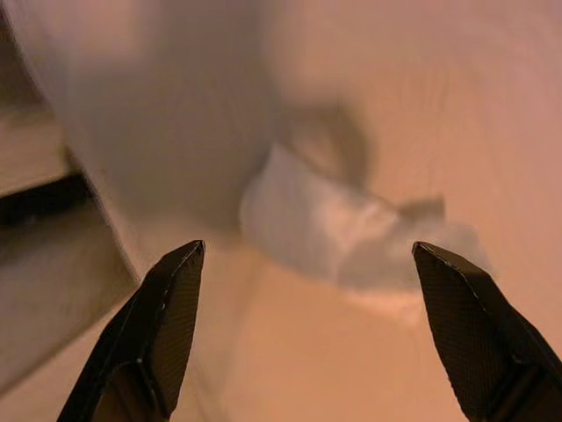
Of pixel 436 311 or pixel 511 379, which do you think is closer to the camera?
pixel 511 379

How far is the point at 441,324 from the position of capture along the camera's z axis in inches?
3.62

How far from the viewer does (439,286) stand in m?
0.094

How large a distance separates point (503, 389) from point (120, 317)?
0.078m

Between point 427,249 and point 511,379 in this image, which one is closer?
point 511,379

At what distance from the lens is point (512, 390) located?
6.9 cm

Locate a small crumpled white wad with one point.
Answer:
[338, 224]

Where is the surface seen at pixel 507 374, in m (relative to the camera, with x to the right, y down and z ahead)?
(0.043, 0.032, 0.068)

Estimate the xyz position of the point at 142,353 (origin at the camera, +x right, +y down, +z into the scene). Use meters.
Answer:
(-0.025, 0.026, 0.064)

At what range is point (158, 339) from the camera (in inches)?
2.72

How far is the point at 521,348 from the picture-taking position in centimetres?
6.7

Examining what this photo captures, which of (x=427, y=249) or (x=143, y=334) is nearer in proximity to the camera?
(x=143, y=334)

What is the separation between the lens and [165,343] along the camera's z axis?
0.238ft

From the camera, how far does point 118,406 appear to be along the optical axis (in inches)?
2.52

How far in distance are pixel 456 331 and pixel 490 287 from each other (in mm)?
14

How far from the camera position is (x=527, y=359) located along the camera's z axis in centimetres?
6.5
